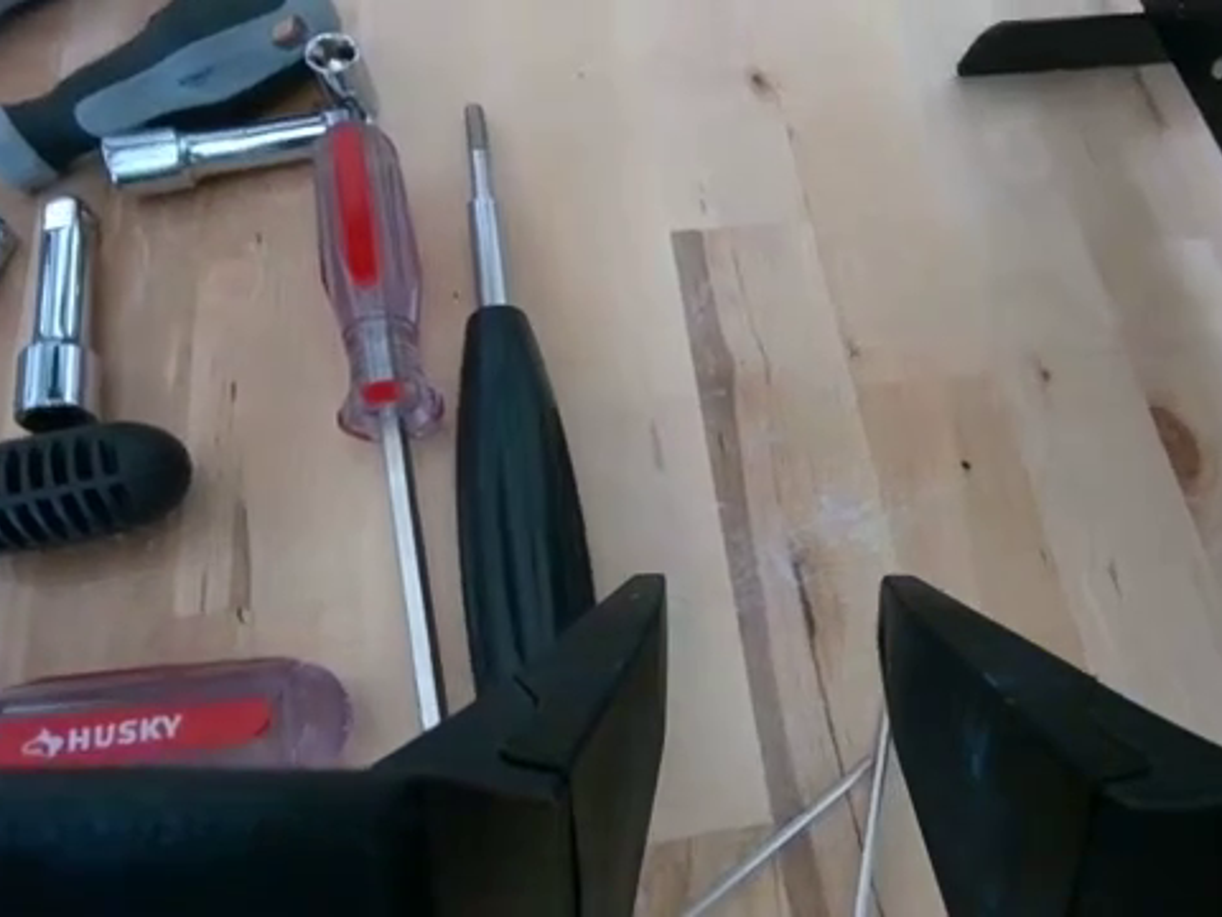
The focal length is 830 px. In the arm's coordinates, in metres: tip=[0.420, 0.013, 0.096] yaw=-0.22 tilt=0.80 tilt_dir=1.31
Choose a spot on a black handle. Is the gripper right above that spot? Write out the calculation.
Black handle: pixel (520, 513)
Where the gripper would land: (723, 715)
Offset right in the image ~ -0.047 m
Offset up in the image ~ 0.039 m
Image right, in the arm's axes = (cos(yaw), sin(yaw)) = (cos(-0.22), sin(-0.22)) = (0.976, -0.218)
Image up, in the arm's axes = (-sin(yaw), cos(yaw)) = (0.218, 0.976)
Move = offset right * image right + offset up * image up = -0.047 * (0.976, -0.218) + 0.039 * (0.218, 0.976) = (-0.037, 0.048) m
New position = tip + move = (0.420, 0.013) + (-0.037, 0.048) = (0.383, 0.061) m
Distance to move = sqrt((-0.037)**2 + 0.048**2) = 0.061 m
Lined up (within 0.02 m)? 0.061 >= 0.02, so no
